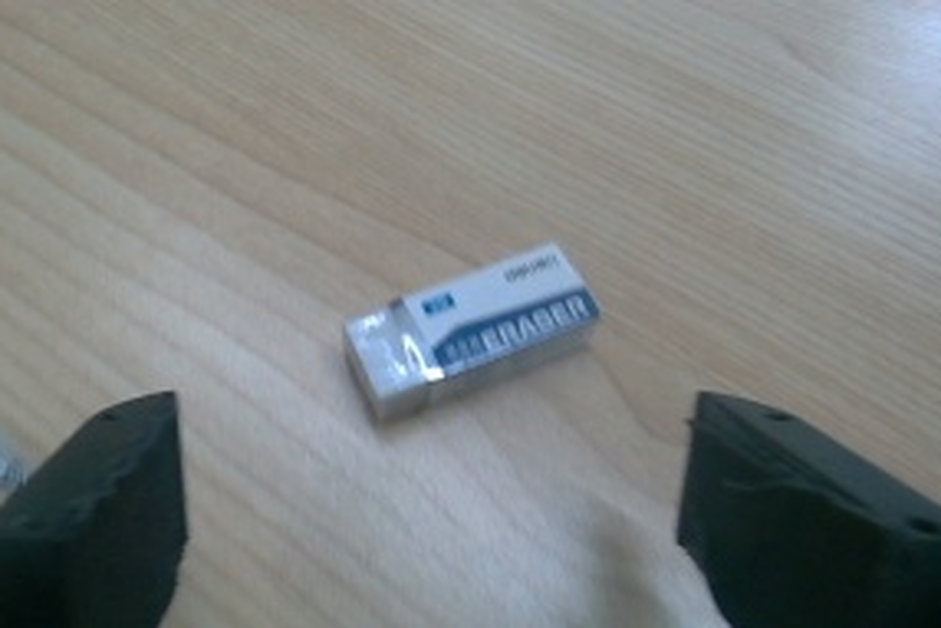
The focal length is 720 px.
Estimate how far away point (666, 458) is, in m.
0.125
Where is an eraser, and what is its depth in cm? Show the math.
Position in the image: (485, 323)
Endpoints: (357, 374), (584, 286)
Apparent span = sqrt((584 - 357)^2 + (374 - 286)^2) = 243 px
Real span ≈ 4.4 cm
Distance from the camera = focal length * real span / apparent span = 720 * 4.4 / 243 = 13.0 cm
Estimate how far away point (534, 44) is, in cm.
17.3
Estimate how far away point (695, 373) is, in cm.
13.3
